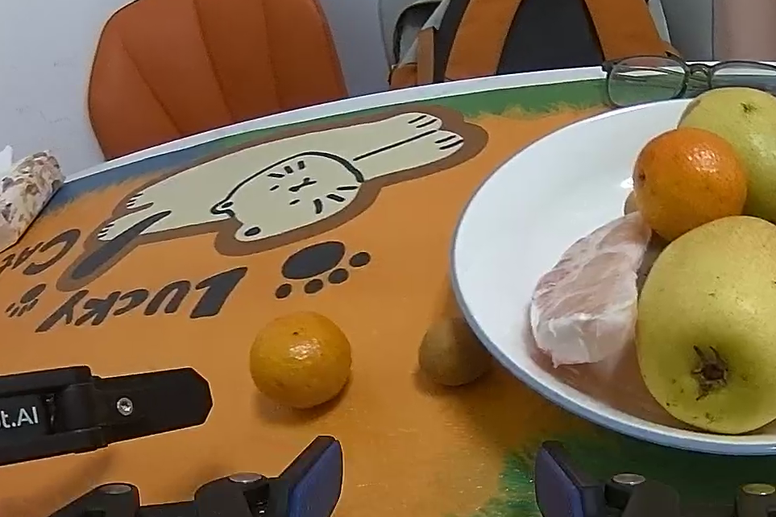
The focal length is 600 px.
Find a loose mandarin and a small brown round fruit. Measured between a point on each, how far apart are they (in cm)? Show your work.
Loose mandarin: at (301, 359), depth ≈ 22.3 cm
Small brown round fruit: at (450, 353), depth ≈ 21.7 cm
Offset across the image ≈ 5.6 cm
Depth offset = 22.3 - 21.7 = 0.6 cm
Distance = √(offset across the image² + depth offset²) = √(5.6² + 0.6²) = 5.6 cm
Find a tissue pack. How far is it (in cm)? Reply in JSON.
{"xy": [6, 204], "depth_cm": 50.5}
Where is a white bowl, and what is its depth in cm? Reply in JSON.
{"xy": [499, 225], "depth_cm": 24.6}
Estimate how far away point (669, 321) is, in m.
0.147
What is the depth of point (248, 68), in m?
0.998
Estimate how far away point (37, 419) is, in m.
0.119
